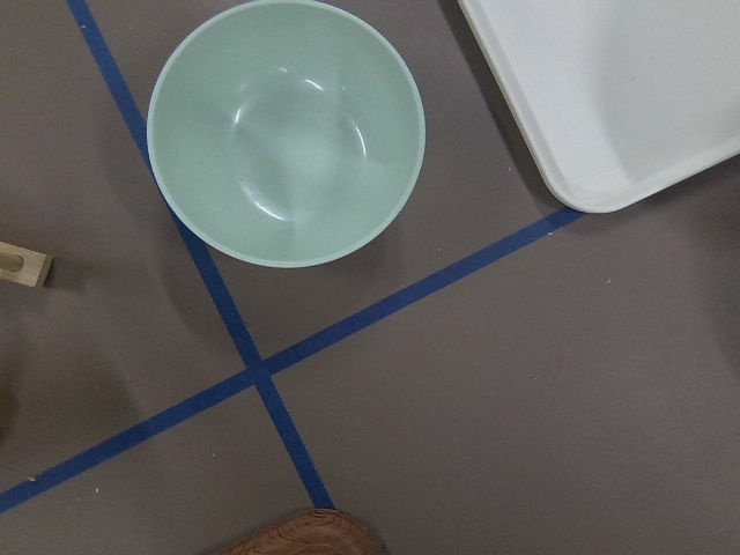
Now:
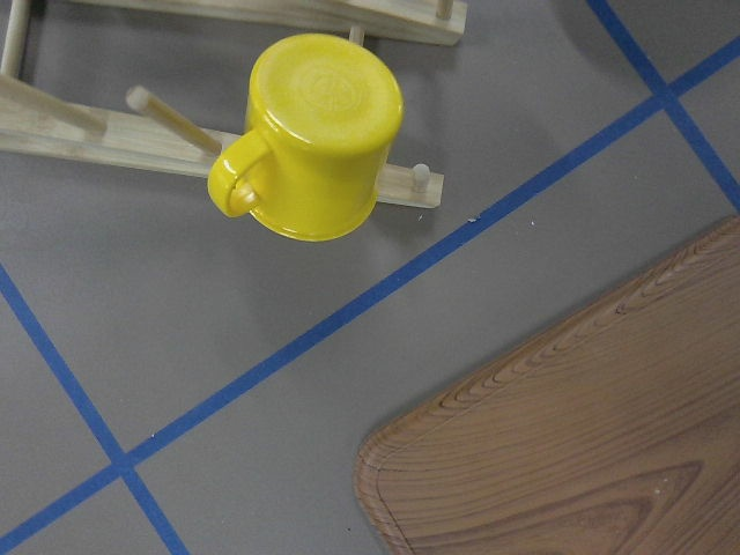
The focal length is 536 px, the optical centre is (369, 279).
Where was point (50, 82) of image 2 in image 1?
out of view
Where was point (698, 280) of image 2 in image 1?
out of view
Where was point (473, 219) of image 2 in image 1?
[33, 478]
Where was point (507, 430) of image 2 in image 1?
out of view
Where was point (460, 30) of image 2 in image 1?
[29, 282]
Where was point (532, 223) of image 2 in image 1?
[96, 491]
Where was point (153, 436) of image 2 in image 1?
out of view
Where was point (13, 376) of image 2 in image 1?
out of view
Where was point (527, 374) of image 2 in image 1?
out of view
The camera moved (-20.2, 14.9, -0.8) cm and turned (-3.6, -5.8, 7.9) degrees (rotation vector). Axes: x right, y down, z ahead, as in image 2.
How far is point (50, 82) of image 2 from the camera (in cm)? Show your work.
In image 1: out of view, so can't triangulate
Depth ≈ 33.7 cm
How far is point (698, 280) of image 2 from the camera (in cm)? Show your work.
In image 1: out of view, so can't triangulate
Depth ≈ 30.5 cm
